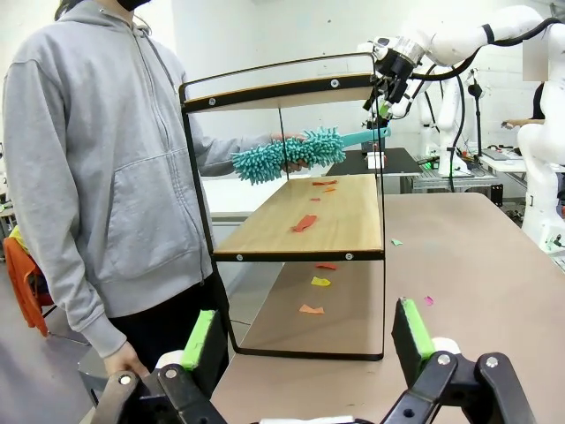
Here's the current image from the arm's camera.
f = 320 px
**Distance, pixel (299, 360) to pixel (357, 27) (centimeters)? A rough figure will do.**
~353 centimetres

**distance from camera to pixel (133, 55) (centimeters)? A rough figure will do.**
~50 centimetres

**Which has the larger depth value, pixel (357, 27) or pixel (67, 171)?**
Pixel (357, 27)

**distance from camera to pixel (299, 360) (centimeters)? A rough figure will do.**
~40 centimetres

